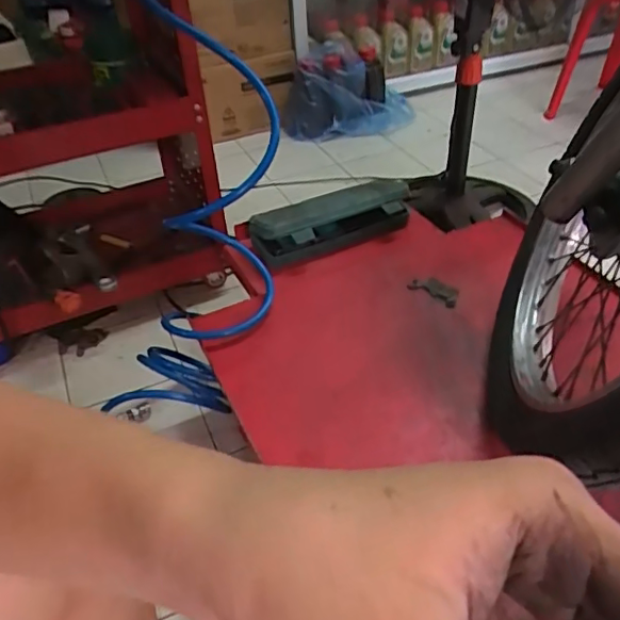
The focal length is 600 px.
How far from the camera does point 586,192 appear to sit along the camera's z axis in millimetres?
550

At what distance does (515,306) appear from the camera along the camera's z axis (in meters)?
0.771

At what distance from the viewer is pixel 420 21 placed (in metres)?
2.003

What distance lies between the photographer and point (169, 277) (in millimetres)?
1136

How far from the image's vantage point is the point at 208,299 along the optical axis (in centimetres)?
125.5

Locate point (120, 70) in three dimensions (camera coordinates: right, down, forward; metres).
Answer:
(-0.344, -0.435, 1.089)

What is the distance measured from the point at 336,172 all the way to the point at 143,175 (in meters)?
0.516

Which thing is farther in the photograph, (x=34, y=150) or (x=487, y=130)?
(x=487, y=130)

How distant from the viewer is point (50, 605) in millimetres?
300

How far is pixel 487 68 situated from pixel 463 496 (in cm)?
232.2

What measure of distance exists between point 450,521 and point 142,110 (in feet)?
3.054

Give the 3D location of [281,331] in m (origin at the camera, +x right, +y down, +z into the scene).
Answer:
(-0.042, 0.032, 0.881)

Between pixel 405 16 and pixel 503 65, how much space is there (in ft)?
1.494

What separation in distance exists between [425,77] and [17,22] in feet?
4.588

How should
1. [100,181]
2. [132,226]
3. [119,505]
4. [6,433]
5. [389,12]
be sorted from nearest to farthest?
[119,505] → [6,433] → [132,226] → [100,181] → [389,12]

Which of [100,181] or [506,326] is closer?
[506,326]

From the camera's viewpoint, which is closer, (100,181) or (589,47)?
(100,181)

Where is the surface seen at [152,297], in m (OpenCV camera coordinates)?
(-0.307, -0.024, 1.171)

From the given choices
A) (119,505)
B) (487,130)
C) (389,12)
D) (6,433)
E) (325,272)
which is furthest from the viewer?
(389,12)

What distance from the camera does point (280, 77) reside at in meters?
1.754

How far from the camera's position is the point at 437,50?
81.15 inches

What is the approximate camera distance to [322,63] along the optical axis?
171.1 centimetres

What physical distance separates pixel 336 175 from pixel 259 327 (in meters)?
0.859
